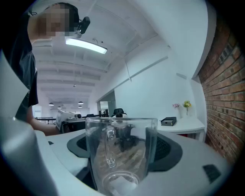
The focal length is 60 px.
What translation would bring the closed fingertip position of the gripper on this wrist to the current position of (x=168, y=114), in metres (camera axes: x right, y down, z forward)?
(1.001, 0.287, 0.929)

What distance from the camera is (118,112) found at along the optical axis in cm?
187.8

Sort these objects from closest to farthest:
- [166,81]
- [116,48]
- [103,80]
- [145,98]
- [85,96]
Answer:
[166,81] → [145,98] → [116,48] → [103,80] → [85,96]

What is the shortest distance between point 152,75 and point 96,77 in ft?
12.207

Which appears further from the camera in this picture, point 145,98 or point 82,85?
point 82,85

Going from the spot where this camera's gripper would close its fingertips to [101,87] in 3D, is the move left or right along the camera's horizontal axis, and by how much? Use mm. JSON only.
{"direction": "left", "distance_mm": 1346}

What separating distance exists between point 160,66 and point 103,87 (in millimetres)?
3079

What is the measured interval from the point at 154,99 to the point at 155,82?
0.442 meters

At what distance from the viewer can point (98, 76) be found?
3.822 meters

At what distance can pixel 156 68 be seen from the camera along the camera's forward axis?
1.245 m

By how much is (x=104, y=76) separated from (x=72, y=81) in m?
2.513

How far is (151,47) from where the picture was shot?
3.961ft

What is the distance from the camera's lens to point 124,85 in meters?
2.110

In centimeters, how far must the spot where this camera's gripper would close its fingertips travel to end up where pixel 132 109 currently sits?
176.1

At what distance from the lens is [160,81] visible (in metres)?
1.196

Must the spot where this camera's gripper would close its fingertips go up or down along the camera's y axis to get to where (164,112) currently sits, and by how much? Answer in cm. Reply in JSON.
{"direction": "down", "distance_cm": 25.5}

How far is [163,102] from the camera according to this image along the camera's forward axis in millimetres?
1140

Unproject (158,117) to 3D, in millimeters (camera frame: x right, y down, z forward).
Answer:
(841, 443, 1204)

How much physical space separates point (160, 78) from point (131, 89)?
913 millimetres

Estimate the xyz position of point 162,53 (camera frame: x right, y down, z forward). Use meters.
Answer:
(0.955, -1.113, 1.032)

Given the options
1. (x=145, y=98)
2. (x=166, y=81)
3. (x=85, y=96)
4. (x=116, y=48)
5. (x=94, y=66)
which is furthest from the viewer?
(x=85, y=96)

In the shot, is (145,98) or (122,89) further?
(122,89)

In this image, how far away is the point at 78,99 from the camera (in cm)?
518.8

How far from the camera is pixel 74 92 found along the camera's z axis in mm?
4281

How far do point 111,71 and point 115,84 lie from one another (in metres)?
0.879

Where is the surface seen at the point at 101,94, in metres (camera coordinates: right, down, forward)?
(-1.378, -0.245, 3.600)
